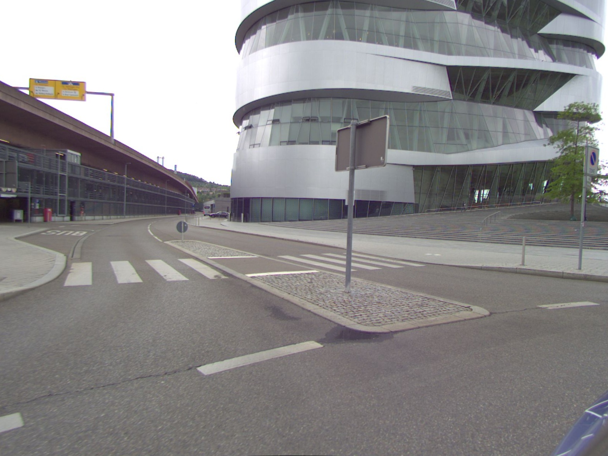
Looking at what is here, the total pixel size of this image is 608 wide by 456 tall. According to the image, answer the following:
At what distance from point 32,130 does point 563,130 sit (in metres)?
60.6

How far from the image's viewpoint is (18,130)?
40.4 metres

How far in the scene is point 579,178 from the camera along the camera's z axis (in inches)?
1579

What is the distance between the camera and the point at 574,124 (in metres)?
42.1

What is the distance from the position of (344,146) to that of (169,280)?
15.8 ft

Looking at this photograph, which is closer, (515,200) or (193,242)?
(193,242)

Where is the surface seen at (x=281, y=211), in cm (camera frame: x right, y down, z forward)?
(-339, -251, 5753)

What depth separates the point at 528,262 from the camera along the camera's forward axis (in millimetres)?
12659

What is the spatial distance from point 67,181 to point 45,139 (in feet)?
19.1

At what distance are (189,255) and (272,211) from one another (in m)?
45.4

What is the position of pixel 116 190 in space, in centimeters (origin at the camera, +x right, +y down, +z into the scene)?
(-2775, -535, 5510)

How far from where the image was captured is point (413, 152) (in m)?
58.3

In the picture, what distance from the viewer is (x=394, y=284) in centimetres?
850

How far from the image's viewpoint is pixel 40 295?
6.49m

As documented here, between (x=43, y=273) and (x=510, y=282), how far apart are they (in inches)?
451

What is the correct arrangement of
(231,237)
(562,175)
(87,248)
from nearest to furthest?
(87,248) < (231,237) < (562,175)

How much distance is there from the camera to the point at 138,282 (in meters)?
7.98

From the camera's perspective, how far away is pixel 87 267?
9.80 m

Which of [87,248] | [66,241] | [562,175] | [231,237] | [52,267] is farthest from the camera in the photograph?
[562,175]

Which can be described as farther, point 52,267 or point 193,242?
point 193,242

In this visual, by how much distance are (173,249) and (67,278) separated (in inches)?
269

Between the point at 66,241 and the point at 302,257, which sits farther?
the point at 66,241

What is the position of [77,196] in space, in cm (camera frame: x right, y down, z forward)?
(-2691, -362, 4406)
